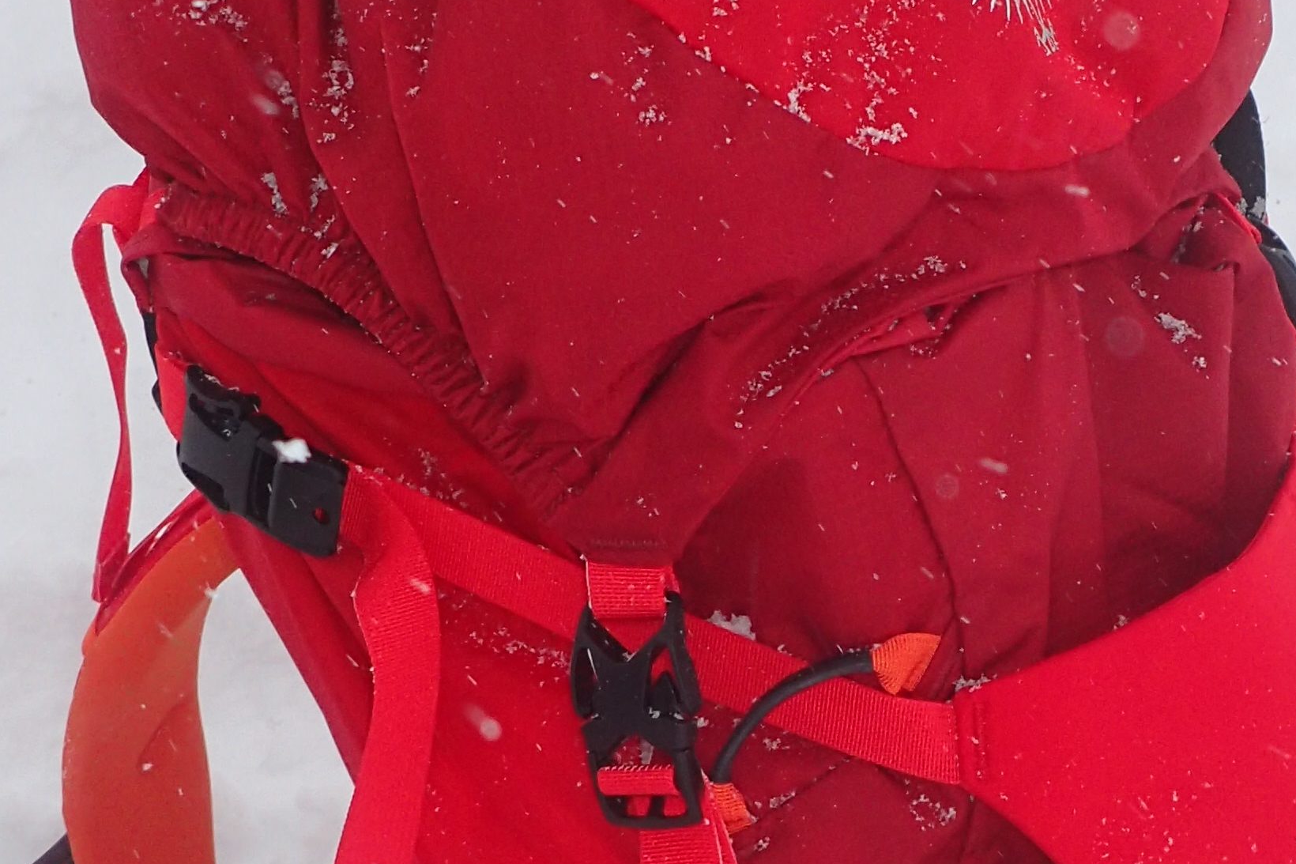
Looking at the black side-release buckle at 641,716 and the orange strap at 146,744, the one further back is the orange strap.
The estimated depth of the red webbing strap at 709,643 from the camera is 65.2 cm.
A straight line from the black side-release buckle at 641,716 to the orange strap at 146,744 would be 24.1 cm long.
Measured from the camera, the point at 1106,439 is 66.9 cm away.
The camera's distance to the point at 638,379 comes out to 63.5 cm.
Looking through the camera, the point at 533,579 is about 65.8 cm away.
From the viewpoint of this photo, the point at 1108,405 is 66.7 cm away.
